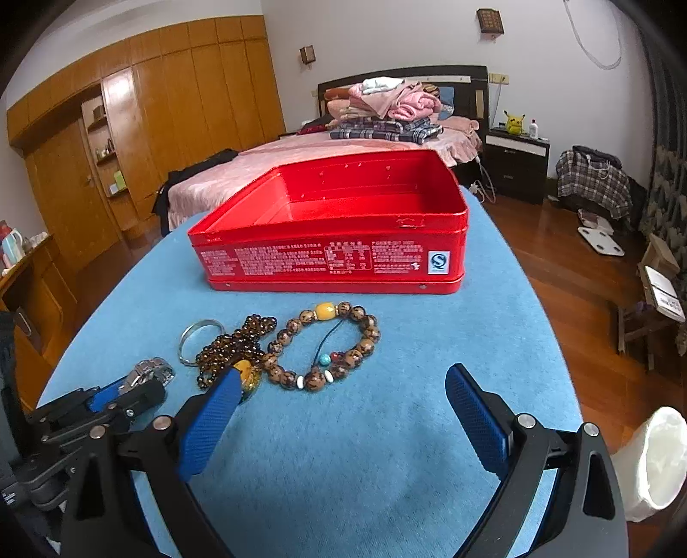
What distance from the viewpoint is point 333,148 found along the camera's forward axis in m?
1.11

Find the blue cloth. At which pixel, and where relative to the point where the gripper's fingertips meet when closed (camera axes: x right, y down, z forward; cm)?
(344, 451), offset (-0.1, 4.7, -0.8)

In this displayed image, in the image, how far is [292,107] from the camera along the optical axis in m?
2.93

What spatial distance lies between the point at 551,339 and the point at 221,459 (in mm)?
232

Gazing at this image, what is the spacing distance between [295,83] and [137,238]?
109.18 inches

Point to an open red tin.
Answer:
(331, 253)

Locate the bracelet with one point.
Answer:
[335,344]

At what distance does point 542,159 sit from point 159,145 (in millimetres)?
3642

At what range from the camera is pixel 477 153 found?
5.167ft

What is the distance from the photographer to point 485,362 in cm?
14.6

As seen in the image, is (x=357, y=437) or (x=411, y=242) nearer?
(x=357, y=437)

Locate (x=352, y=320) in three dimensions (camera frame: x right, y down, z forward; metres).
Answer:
(0.006, 0.020, 0.193)

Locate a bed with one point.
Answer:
[344,150]

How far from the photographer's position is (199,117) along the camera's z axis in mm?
2313

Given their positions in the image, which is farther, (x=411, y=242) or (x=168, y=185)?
(x=168, y=185)

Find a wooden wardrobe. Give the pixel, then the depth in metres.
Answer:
(172, 129), 2.136 metres

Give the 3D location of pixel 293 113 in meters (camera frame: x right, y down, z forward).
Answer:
(-0.688, -2.476, 2.987)

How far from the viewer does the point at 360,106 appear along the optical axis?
1194mm

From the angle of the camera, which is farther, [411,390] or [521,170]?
[521,170]

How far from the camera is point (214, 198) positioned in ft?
2.78

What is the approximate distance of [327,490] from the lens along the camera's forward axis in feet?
0.34

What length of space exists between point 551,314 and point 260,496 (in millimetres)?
1043

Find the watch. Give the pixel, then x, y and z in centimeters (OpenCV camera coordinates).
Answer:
(150, 371), at (-15.0, 6.1, 15.8)
